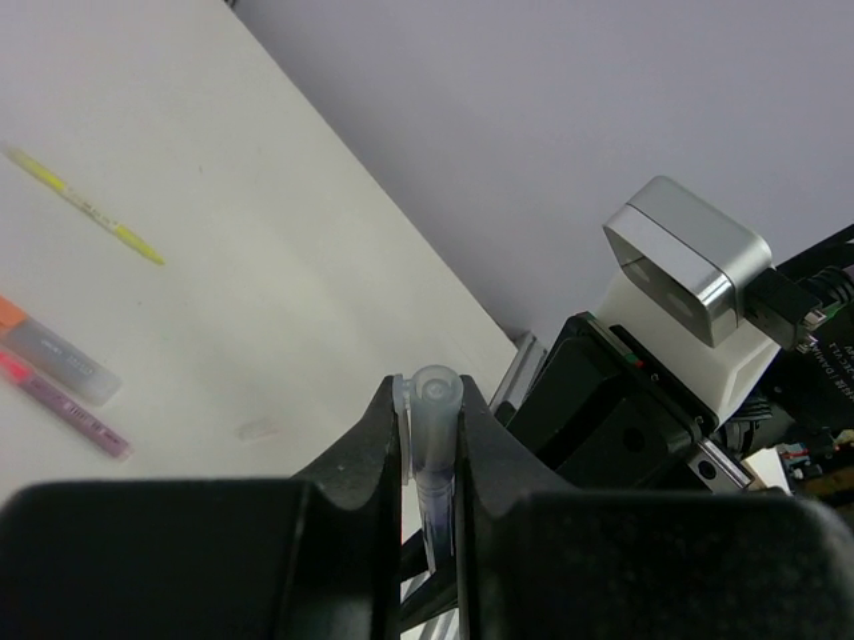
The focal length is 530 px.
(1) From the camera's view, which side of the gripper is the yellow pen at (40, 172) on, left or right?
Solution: left
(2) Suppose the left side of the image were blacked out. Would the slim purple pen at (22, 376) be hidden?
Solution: yes
